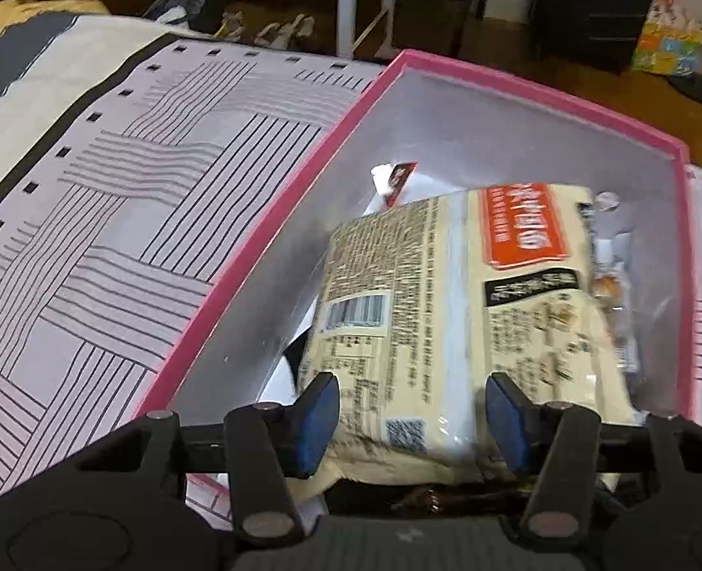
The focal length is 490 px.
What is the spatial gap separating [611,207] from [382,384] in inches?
10.02

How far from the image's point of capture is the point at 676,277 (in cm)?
22.1

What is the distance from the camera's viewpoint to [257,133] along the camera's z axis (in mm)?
419

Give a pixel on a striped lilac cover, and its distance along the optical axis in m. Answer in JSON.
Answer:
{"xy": [76, 233], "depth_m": 0.362}

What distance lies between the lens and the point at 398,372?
0.178m

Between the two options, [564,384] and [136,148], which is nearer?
[564,384]

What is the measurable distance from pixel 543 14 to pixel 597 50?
0.215 meters

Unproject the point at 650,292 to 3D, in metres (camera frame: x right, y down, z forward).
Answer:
(0.178, 0.005, 0.252)

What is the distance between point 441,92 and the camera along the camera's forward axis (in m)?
0.315

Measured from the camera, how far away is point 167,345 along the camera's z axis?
0.965 feet

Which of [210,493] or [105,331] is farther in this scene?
[105,331]

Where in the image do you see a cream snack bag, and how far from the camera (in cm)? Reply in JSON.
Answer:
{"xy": [467, 292], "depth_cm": 19.7}

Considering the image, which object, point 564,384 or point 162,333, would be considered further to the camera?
point 162,333

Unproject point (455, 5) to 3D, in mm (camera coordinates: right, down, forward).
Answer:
(297, -844, 1272)

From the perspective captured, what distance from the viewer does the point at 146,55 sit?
53.5 cm

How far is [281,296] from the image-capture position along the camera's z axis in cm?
26.6

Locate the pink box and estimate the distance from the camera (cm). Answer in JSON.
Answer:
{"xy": [285, 207], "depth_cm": 23.6}

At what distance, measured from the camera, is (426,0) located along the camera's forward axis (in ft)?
4.201

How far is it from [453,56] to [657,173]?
1.122 metres

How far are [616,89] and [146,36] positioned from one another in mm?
1353
